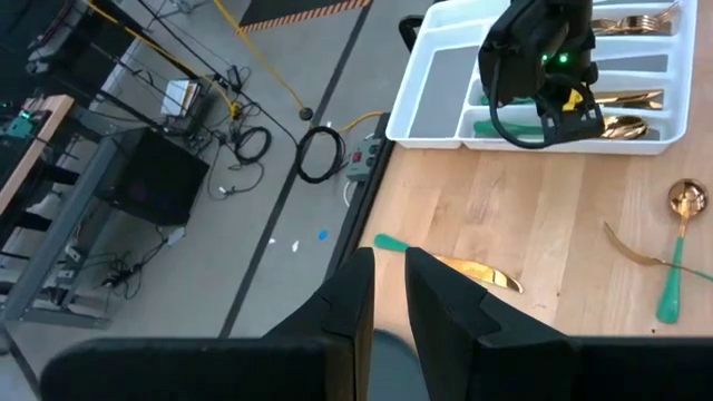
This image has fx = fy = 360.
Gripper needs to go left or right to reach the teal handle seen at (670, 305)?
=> Right.
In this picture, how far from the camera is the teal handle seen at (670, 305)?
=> 37.4 centimetres.
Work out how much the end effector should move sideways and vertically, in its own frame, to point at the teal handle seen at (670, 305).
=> Right by 31.5 centimetres, down by 17.2 centimetres.
